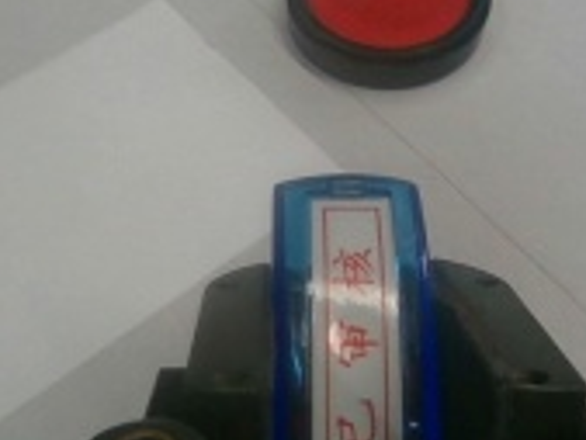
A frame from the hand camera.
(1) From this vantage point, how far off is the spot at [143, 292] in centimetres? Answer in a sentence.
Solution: The camera sees the spot at [143, 292] at a depth of 21.8 cm.
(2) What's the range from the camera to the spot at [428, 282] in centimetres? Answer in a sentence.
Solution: The distance between the lens and the spot at [428, 282] is 9.3 cm.
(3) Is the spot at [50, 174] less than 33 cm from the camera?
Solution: yes
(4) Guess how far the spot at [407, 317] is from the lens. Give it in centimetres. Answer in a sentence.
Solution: From the look of it, the spot at [407, 317] is 9.1 cm from the camera.
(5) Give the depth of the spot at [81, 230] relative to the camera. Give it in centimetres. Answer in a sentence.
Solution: The z-distance from the camera to the spot at [81, 230] is 22.9 cm.
